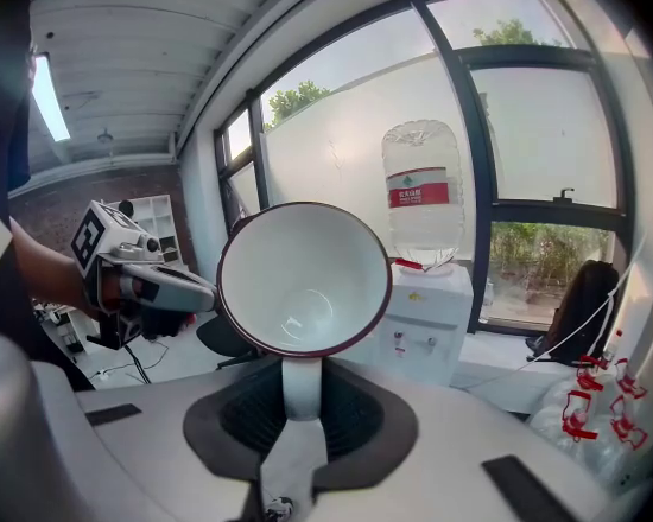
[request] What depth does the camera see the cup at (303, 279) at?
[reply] roughly 103 millimetres
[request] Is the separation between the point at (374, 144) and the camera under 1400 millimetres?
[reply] yep
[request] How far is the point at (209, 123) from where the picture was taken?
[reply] roughly 1815 millimetres
